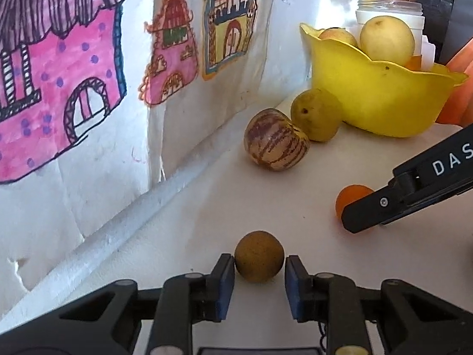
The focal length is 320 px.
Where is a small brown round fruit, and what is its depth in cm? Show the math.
Pixel: (259, 253)
Endpoints: (240, 275), (276, 239)
Size in pixels = √((276 − 240)² + (275 − 239)²) = 51 px
Actual size ≈ 2.5 cm
Distance from the camera = focal length × actual size ÷ size in pixels = 320 × 2.5 ÷ 51 = 15.7 cm
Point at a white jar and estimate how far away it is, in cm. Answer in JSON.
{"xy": [406, 11], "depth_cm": 28.3}
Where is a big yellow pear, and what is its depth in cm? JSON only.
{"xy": [387, 39], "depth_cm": 25.2}
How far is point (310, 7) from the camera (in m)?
0.37
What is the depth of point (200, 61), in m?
0.17
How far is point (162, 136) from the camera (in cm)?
16.0
